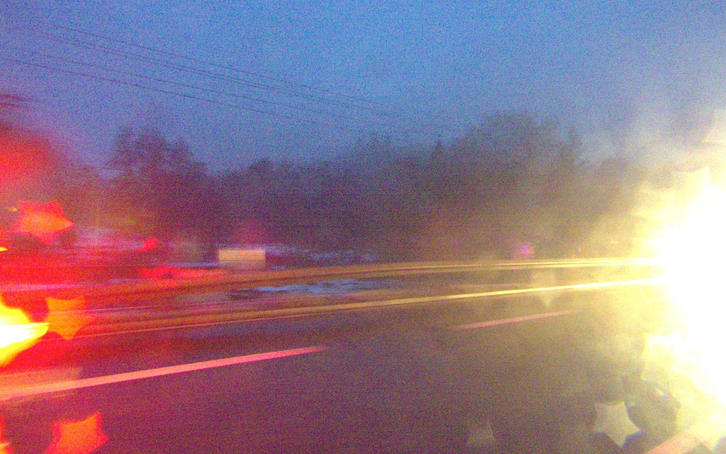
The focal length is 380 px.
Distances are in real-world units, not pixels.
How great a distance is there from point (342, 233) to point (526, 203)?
4507 cm

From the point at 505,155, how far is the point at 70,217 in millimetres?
72228

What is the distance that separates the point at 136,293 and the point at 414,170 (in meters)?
57.0

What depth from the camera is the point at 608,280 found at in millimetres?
13256

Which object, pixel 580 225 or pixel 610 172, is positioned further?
pixel 580 225

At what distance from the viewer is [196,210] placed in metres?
78.9

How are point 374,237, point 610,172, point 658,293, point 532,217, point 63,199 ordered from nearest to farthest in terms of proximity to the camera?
1. point 658,293
2. point 610,172
3. point 532,217
4. point 374,237
5. point 63,199

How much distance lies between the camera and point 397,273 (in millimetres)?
9434

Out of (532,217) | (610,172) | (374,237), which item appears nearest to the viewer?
(610,172)

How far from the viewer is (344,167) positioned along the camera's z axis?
73288mm

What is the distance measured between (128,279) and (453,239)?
26226mm

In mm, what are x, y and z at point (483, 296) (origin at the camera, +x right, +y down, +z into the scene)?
(3214, 1797, 10116)

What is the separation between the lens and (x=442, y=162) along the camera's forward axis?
6356 cm

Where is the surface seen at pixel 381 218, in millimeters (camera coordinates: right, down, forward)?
(2916, -1201, 57908)

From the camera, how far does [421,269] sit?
973cm

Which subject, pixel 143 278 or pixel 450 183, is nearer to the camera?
pixel 143 278

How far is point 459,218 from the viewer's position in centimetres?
2993

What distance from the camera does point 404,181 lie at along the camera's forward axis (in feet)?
191

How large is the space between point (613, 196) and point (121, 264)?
35.5 meters

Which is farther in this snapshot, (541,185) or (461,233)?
(541,185)

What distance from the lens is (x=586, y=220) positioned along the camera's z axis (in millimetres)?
34966

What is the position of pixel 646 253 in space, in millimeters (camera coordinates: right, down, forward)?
(11410, 1018, 15235)

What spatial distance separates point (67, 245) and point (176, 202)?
26.4 meters
